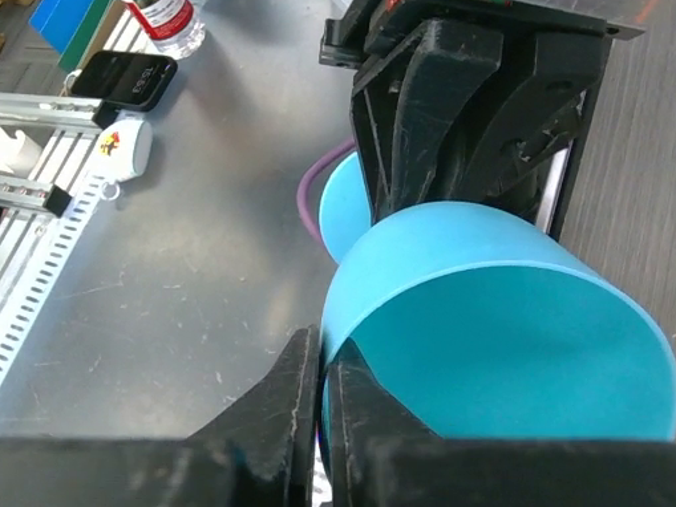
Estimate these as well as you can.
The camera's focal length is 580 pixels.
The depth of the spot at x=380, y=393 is 10.0 cm.
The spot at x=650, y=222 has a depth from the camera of 44.4 cm.
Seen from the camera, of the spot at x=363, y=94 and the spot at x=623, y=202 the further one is the spot at x=623, y=202.
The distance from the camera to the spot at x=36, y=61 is 224.3 cm.
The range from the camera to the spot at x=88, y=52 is 101.1 cm.
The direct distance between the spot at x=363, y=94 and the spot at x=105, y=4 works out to 97.5 cm.
